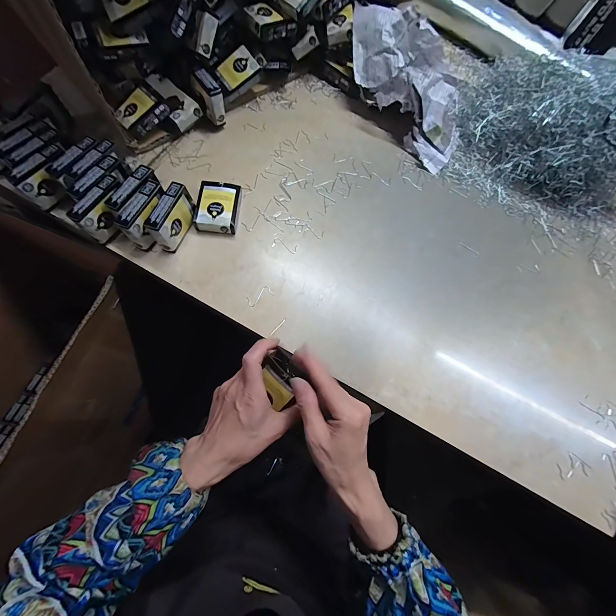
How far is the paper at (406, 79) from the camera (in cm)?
46.7
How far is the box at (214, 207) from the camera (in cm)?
41.4
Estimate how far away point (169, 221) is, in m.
0.367
